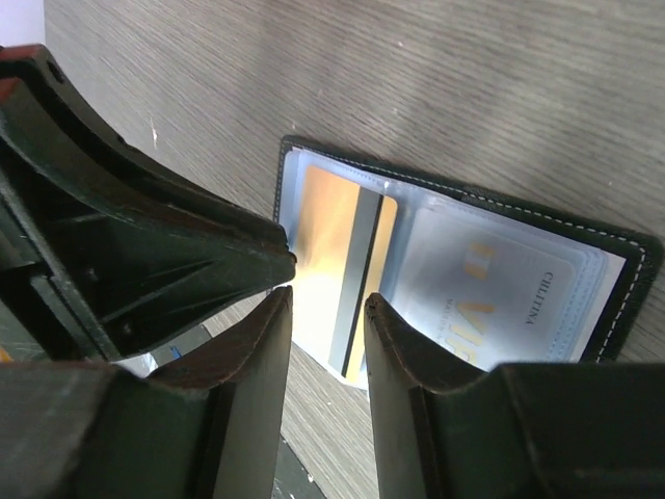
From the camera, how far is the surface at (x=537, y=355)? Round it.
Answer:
0.12 metres
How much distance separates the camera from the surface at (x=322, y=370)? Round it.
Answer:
0.21 metres
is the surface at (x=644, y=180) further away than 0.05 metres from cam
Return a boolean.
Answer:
true
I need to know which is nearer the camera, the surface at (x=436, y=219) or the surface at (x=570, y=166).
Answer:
the surface at (x=570, y=166)
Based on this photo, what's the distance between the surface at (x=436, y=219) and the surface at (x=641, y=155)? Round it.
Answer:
0.06 metres
